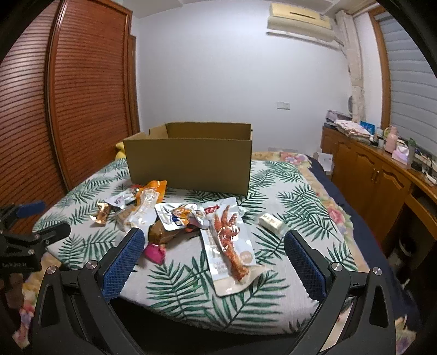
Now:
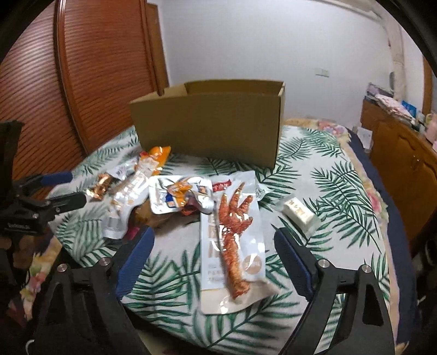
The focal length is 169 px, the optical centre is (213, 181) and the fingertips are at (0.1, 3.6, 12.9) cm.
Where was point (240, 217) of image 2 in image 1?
[231, 228]
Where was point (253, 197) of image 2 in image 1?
[237, 214]
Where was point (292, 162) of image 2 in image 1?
[260, 189]
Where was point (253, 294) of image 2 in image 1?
[251, 275]
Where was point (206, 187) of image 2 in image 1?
[200, 210]
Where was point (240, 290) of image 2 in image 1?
[243, 273]
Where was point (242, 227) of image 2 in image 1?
[233, 234]
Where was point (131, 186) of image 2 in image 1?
[141, 211]
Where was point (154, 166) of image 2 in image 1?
[157, 195]
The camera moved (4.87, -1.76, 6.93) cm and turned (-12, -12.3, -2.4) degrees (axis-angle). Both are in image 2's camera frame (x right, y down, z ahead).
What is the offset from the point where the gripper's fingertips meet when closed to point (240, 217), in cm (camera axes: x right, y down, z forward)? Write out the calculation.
In image 1: (231, 228)
Lens distortion: small
With the camera's turn undone = (231, 228) rotated by (12, 12.3, 2.4) degrees = (267, 194)
Parallax in x = 267 - 240 = 27 px
Pixels from centre = 267 - 213 = 54 px
Depth = (focal length * move right - pixels from centre * move ahead) / parallax = (169 * 4.87 - 54 * 6.93) / 27 = (823.03 - 374.22) / 27 = 448.81 / 27 = 16.6 cm
Right of the camera: about 2.7 cm
Down from the camera: about 3.7 cm
Offset = (right, down, depth) - fingertips = (2.7, 3.7, 16.6) - (0.1, 3.6, 12.9) = (2.6, 0.1, 3.7) cm
Would the fingertips close on that exact spot? no
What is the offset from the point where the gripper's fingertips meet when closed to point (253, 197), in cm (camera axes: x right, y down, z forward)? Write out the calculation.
In image 1: (237, 214)
Lens distortion: small
With the camera's turn undone = (237, 214) rotated by (12, 12.3, 2.4) degrees = (274, 181)
Parallax in x = 274 - 253 = 21 px
Pixels from centre = 274 - 213 = 61 px
Depth = (focal length * move right - pixels from centre * move ahead) / parallax = (169 * 4.87 - 61 * 6.93) / 21 = (823.03 - 422.73) / 21 = 400.3 / 21 = 19.1 cm
Right of the camera = (x - centre x) * depth / focal length = (253 - 213) * 19.1 / 169 = 4.5 cm
Down from the camera = (y - centre y) * depth / focal length = (197 - 181) * 19.1 / 169 = 1.8 cm
Offset = (right, down, depth) - fingertips = (4.5, 1.8, 19.1) - (0.1, 3.6, 12.9) = (4.4, -1.8, 6.2) cm
Would the fingertips close on that exact spot? no
